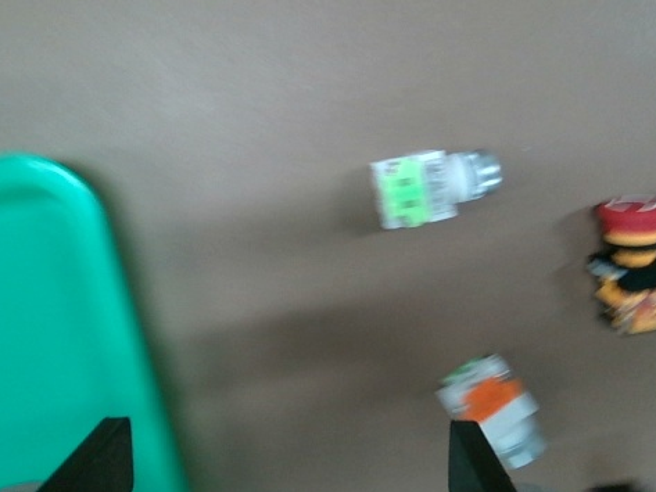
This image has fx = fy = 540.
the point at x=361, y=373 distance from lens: 326 mm
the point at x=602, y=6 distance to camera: 302 mm
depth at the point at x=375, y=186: 307 mm
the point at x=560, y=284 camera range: 331 mm
